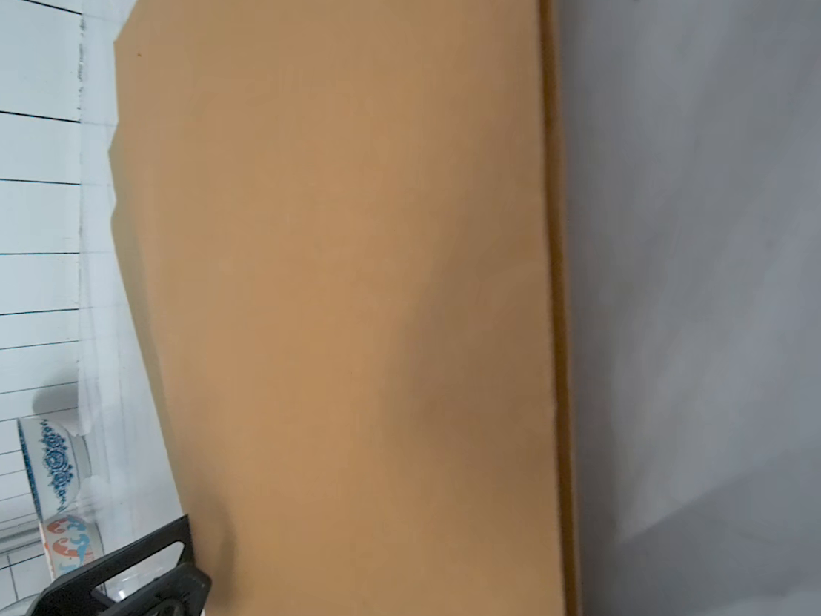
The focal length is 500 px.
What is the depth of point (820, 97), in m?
0.06
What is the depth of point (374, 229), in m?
0.12
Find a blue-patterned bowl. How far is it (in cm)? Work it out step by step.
Location: (56, 456)
Edge pixels: (46, 419), (68, 509)
Apparent size = sqrt((68 - 46)**2 + (509 - 419)**2) = 93 px
Actual size ~ 10.4 cm
Distance = focal length * actual size / apparent size = 500 * 10.4 / 93 = 55.9 cm
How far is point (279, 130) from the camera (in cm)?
13.9
